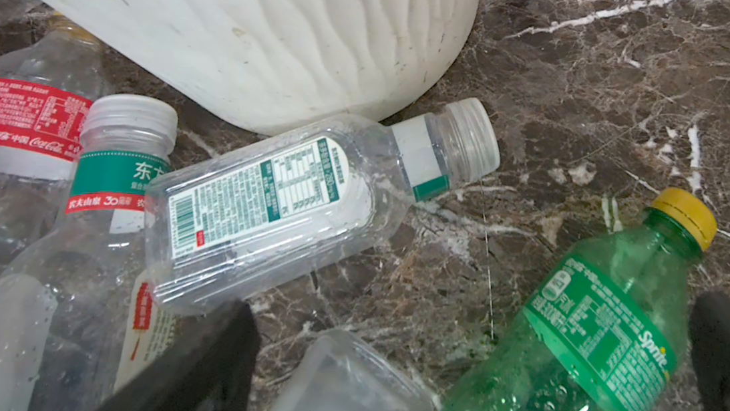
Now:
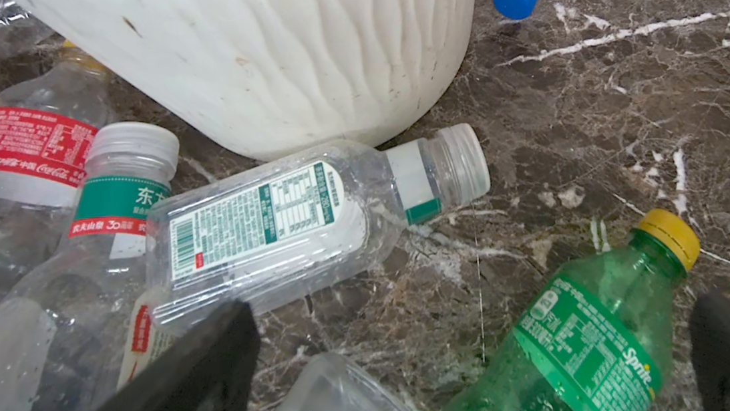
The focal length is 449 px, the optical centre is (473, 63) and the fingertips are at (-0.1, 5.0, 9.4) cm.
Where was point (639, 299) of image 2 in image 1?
[651, 278]
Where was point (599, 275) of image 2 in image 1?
[611, 254]
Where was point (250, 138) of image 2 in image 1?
[250, 112]
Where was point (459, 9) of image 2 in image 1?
out of view
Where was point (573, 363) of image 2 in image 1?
[587, 345]
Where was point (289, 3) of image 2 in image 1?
out of view
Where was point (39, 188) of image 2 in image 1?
[33, 161]
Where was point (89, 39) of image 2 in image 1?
[72, 6]
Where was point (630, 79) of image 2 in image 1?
[644, 52]
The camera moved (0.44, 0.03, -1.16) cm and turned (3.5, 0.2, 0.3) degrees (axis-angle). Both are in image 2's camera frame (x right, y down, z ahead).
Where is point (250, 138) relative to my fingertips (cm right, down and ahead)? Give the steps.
In image 1: (250, 112)
Lens distortion: small
Without the rotation = (250, 112) rotated by (-3.5, -0.2, -0.3) degrees = (246, 141)
Shift in x = 246 - 250 = -4 px, too small to triangulate
Estimated depth: about 24.0 cm
Right of the camera: about -12.0 cm
Down from the camera: about 3.8 cm
From the fingertips = (right, down, depth) - fingertips = (-12.0, 3.8, 24.0) - (-0.1, 5.0, 9.4) = (-11.9, -1.2, 14.6) cm
If I closed now, would that point be between the fingertips? no
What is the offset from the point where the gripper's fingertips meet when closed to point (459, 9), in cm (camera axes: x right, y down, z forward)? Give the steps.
In image 1: out of view, so can't triangulate
Estimated depth: about 25.0 cm
Right of the camera: about -0.8 cm
Down from the camera: about -2.8 cm
From the fingertips = (right, down, depth) - fingertips = (-0.8, -2.8, 25.0) - (-0.1, 5.0, 9.4) = (-0.7, -7.8, 15.6) cm
If I closed now, would that point be between the fingertips? no
